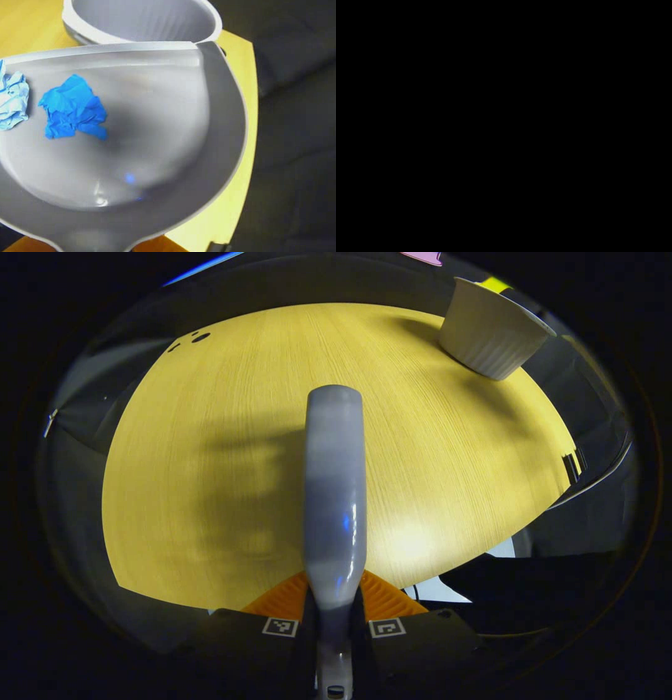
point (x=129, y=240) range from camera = 9.5 cm
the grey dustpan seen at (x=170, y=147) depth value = 16.1 cm
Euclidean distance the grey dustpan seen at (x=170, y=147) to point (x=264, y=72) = 42.3 cm
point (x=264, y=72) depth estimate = 47.6 cm
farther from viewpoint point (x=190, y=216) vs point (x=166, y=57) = Point (x=166, y=57)
